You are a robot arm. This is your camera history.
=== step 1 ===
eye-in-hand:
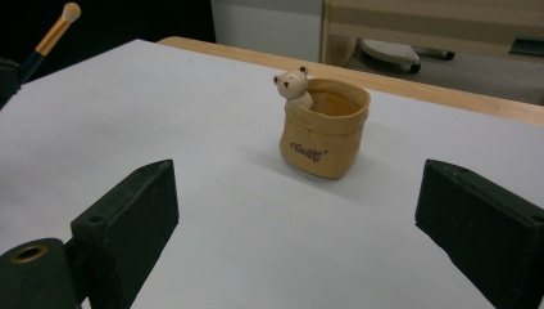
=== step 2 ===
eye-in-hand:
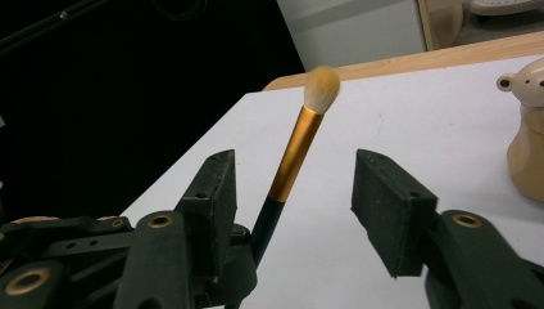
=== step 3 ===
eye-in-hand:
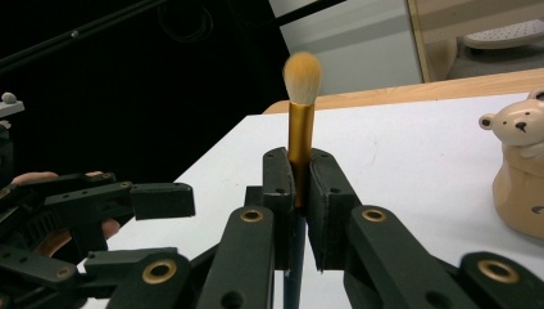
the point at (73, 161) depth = 108 centimeters
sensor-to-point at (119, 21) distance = 115 centimeters
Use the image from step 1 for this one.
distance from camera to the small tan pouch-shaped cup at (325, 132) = 24 centimeters
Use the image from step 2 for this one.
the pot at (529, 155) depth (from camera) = 17 centimeters
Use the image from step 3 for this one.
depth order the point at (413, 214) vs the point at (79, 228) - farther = the point at (413, 214)
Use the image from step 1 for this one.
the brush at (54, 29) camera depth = 22 centimeters
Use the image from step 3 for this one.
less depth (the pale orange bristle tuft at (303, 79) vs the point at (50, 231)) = the pale orange bristle tuft at (303, 79)
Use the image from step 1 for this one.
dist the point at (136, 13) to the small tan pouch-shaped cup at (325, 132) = 155 centimeters
